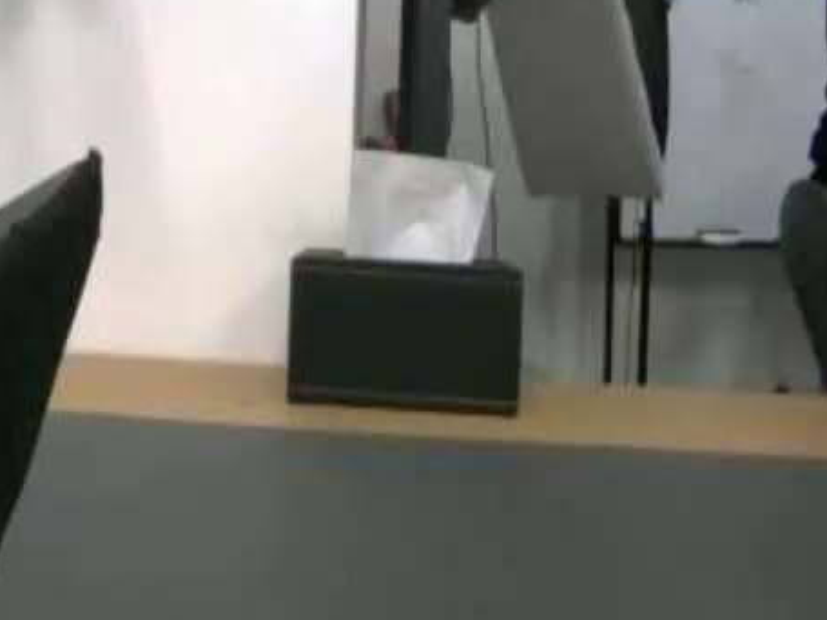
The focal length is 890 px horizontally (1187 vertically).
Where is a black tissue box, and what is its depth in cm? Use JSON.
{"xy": [423, 338], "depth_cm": 75.3}
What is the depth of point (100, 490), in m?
0.517
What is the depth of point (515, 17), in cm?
216.9
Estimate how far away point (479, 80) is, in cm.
305.5
